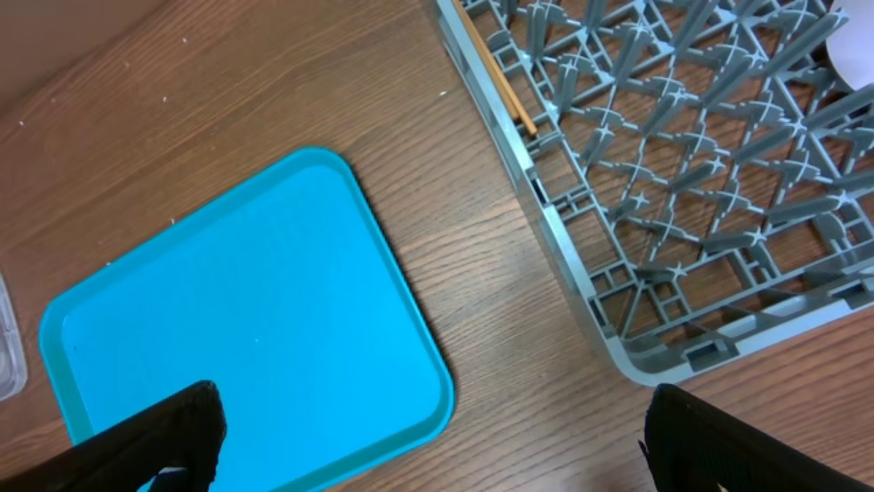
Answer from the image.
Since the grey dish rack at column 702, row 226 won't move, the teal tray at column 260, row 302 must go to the right in the image to meet it.
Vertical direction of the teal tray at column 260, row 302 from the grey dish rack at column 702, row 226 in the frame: down
